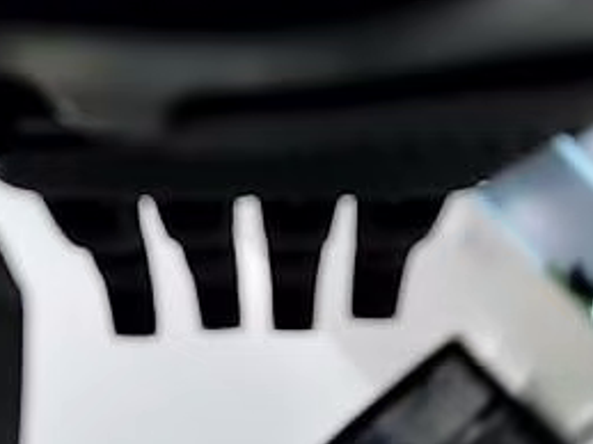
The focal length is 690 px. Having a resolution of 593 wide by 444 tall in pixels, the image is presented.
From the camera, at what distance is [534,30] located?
0.06 m

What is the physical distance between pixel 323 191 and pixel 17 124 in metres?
0.03

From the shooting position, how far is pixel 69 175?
0.07 m

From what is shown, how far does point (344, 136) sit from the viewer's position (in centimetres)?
6.2

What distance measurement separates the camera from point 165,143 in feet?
0.20

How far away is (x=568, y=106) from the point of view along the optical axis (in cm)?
6.0

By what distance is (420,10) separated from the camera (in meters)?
0.05

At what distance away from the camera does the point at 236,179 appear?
7.0cm

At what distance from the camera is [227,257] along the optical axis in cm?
12.7

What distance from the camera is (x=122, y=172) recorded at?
6.6cm

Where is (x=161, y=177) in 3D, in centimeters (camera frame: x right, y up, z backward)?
(-1.3, 0.4, -6.8)

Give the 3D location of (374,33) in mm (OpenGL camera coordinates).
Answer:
(5, 13, -53)

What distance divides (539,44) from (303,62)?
0.058 feet

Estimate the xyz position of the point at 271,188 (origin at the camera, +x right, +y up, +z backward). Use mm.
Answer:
(-3, 3, -72)
